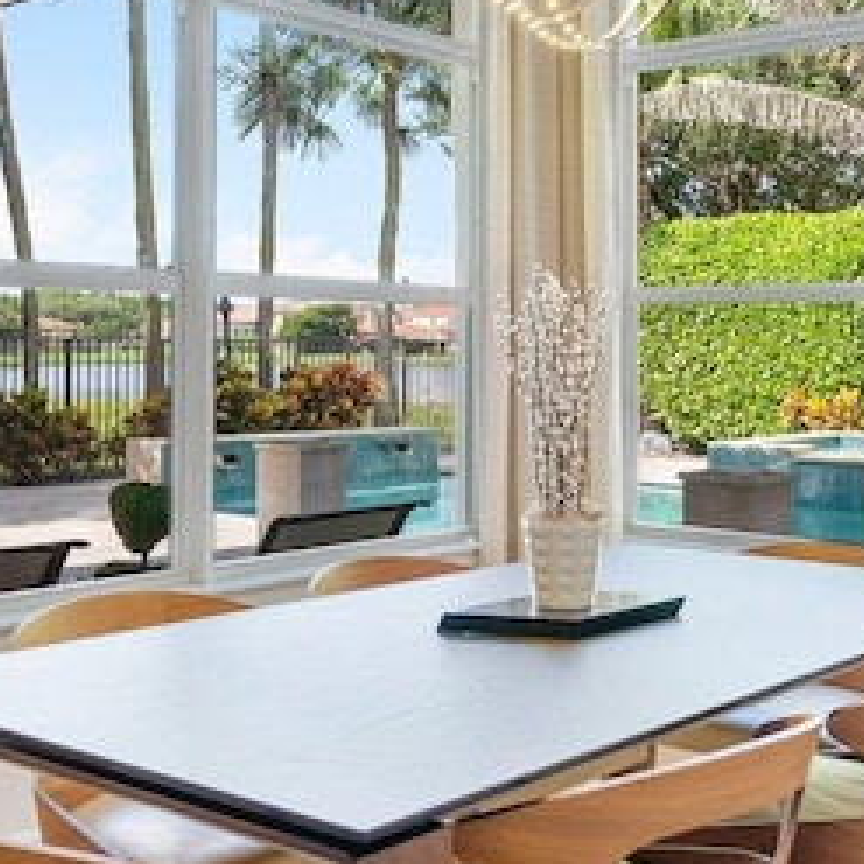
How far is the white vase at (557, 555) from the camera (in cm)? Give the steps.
Edges: (563, 512), (563, 613)
Real span ≈ 17.5 cm
Apparent span = 613 - 512 = 101 px
Focal length ≈ 1390 px
Depth = focal length * real span / apparent span = 1390 * 17.5 / 101 = 240.8 cm
